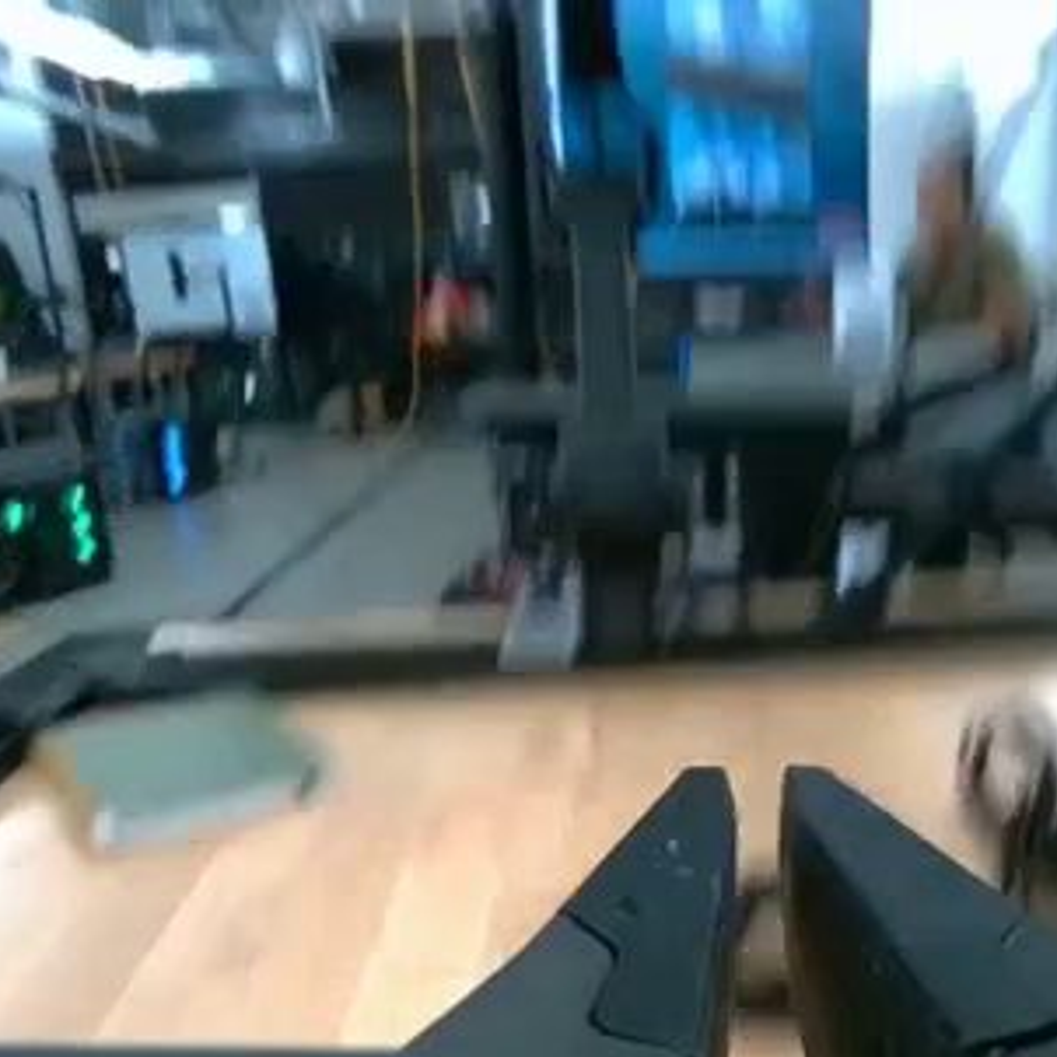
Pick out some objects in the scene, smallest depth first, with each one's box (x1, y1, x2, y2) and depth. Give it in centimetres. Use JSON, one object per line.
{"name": "green book", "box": [38, 693, 322, 850], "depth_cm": 63.3}
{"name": "blue monitor", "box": [616, 0, 868, 280], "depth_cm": 143.4}
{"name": "whiteboard", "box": [119, 224, 276, 340], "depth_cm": 552.9}

